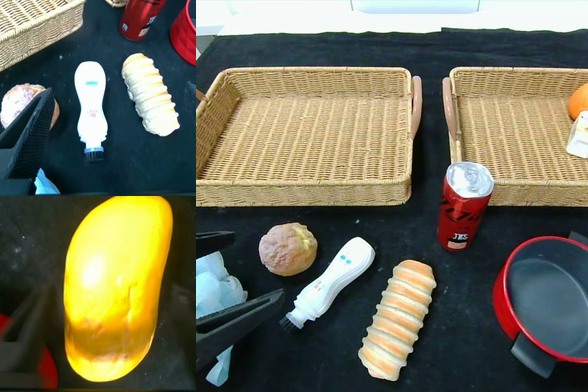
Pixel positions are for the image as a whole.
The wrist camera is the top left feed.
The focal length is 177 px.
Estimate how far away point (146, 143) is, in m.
0.281
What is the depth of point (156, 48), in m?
0.362
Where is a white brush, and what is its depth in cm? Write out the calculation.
Pixel: (90, 109)
Endpoints: (89, 61), (95, 160)
Size in the image = √((95 - 89)² + (160 - 61)²) = 99 px
Physical size ≈ 14.7 cm
Distance from the camera = focal length · physical size / size in the image = 177 · 14.7 / 99 = 26.3 cm
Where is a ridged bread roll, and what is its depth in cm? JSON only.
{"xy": [151, 95], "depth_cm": 27.7}
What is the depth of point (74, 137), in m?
0.262
